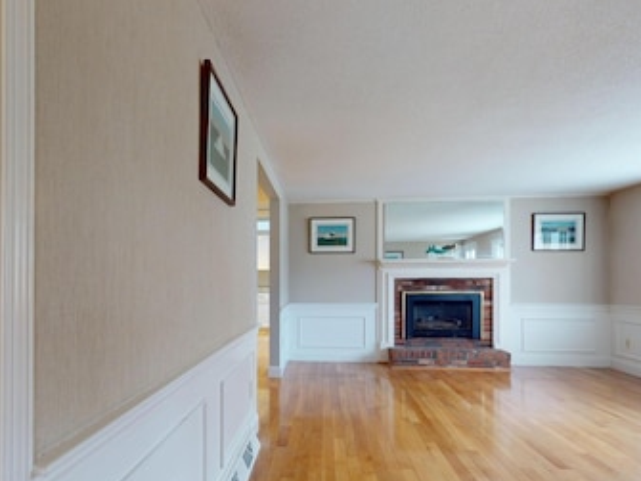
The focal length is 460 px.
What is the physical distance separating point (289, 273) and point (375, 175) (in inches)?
74.6

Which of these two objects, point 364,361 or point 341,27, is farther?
point 364,361

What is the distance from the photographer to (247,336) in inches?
105

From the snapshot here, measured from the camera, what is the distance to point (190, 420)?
1521mm

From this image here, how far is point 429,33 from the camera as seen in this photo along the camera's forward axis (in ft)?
7.03

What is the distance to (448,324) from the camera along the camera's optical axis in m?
6.21

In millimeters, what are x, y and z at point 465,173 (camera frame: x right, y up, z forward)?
(1420, 650, 4977)

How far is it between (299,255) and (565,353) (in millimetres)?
3534

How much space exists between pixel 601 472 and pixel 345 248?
3898 millimetres

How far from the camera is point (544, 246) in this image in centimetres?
623

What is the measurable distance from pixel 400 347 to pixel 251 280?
3.52 metres

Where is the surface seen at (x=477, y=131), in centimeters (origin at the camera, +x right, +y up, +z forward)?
(109, 76, 357)

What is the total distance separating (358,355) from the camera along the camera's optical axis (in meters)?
6.02

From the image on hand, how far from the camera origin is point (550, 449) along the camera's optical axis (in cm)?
301

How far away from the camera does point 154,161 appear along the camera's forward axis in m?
1.28

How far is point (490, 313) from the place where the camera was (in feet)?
20.1

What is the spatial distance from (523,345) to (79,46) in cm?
627

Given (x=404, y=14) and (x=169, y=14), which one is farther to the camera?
(x=404, y=14)

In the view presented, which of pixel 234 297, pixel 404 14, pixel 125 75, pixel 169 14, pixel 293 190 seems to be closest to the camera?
pixel 125 75

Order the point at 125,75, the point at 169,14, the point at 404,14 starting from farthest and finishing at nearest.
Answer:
the point at 404,14
the point at 169,14
the point at 125,75

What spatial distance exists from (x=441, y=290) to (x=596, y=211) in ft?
6.80

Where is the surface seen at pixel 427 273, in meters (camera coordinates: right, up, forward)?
(1.32, -0.45, 6.14)

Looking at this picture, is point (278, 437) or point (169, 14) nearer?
point (169, 14)
